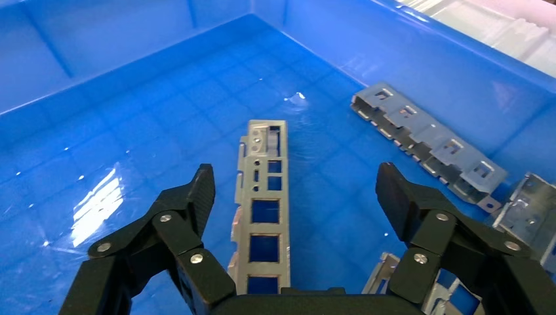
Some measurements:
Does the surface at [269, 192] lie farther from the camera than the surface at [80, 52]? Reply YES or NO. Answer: NO
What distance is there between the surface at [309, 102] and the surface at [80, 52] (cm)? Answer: 20.0
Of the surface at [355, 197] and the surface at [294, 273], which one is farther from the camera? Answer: surface at [355, 197]
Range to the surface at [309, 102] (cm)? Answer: 25.0
